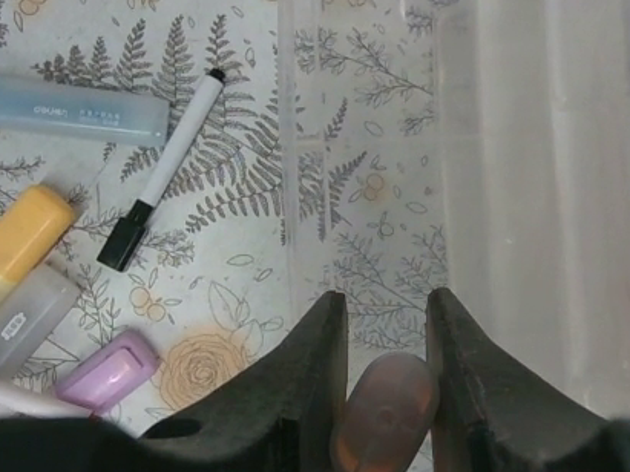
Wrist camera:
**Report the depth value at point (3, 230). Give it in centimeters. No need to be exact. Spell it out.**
thirty centimetres

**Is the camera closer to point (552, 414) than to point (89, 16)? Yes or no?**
yes

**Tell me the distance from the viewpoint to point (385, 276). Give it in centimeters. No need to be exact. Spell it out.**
thirty-three centimetres

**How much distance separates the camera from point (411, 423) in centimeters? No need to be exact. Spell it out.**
eleven centimetres

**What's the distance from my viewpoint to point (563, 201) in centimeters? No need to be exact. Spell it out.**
nineteen centimetres

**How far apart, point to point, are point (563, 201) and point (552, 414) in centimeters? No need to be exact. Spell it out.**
thirteen centimetres

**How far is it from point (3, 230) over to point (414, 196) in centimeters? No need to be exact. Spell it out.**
nineteen centimetres

